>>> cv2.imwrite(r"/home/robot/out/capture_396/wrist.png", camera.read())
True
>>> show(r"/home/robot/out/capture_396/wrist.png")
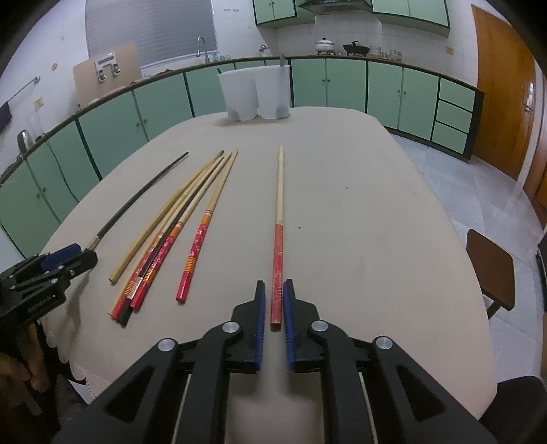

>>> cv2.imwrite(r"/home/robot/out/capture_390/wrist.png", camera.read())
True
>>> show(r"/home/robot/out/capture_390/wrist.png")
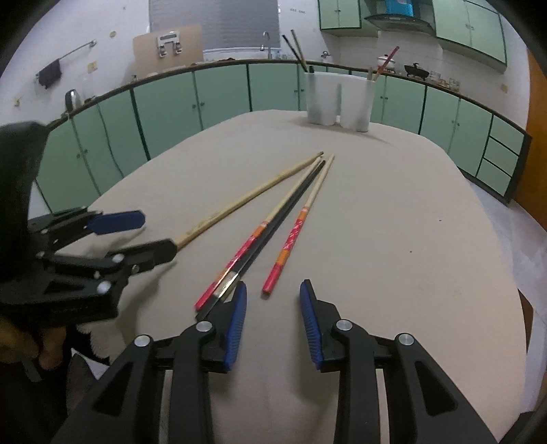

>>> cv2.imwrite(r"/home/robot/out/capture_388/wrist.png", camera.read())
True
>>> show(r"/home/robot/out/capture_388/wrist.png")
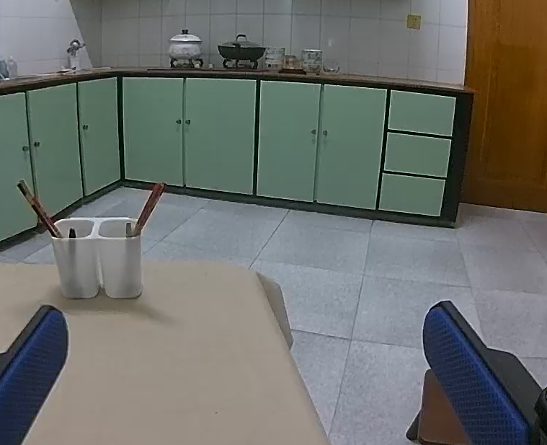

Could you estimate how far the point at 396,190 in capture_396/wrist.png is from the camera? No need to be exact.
approx. 0.20 m
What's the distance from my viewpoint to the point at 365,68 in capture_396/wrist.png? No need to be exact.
approx. 1.47 m
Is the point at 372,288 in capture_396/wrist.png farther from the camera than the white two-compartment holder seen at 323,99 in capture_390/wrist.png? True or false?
false
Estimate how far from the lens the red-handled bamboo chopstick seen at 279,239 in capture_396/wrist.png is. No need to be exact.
approx. 0.16 m
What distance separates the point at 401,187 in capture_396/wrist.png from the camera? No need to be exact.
approx. 0.20 m
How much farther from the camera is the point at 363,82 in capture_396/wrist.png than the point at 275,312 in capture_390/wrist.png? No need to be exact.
1.46 m
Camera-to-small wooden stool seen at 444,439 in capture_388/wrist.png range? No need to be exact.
approx. 0.79 m
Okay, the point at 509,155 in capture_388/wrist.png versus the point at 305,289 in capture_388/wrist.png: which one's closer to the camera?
the point at 305,289 in capture_388/wrist.png
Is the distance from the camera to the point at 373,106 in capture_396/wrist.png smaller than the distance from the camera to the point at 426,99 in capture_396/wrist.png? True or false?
false
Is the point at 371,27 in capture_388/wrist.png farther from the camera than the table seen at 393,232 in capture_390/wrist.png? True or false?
true
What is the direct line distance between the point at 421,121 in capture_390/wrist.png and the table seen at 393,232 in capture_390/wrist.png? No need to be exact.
approx. 2.26 m
